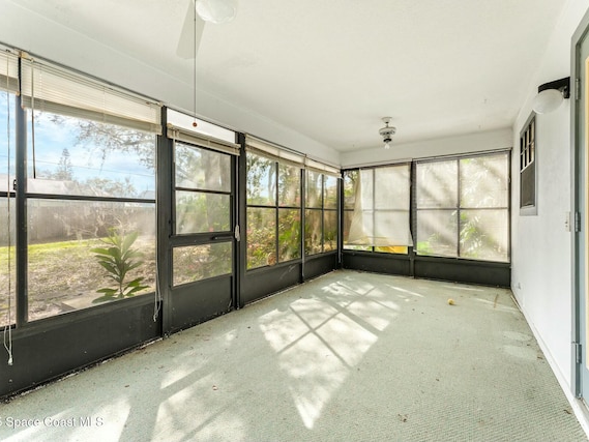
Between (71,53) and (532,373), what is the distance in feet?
14.0

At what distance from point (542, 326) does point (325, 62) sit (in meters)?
3.07

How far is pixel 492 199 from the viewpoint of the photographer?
4560 mm

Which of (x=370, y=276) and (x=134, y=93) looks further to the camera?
(x=370, y=276)

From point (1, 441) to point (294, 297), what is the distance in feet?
9.85

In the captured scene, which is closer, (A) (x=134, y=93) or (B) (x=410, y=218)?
(A) (x=134, y=93)

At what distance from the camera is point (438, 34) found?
2125mm

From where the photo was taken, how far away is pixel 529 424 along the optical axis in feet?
5.07

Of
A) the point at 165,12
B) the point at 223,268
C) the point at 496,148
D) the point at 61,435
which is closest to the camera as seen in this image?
the point at 61,435

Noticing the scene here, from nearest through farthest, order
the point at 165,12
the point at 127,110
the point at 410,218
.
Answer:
the point at 165,12
the point at 127,110
the point at 410,218

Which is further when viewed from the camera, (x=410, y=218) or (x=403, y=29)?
(x=410, y=218)

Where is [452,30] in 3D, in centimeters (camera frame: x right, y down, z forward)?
(122, -146, 208)

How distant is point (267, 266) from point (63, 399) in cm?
257

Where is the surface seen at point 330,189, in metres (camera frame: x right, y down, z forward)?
(0.78, -0.67, 5.81)

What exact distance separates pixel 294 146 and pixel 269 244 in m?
1.75

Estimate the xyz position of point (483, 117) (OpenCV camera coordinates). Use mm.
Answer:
(2741, -1498, 3915)

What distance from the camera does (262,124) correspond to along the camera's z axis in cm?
393

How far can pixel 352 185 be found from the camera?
6009mm

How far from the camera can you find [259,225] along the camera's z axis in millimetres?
3905

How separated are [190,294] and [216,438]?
1738 millimetres

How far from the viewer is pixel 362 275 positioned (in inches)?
214

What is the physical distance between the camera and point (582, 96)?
155cm

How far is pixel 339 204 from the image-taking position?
6.09 meters
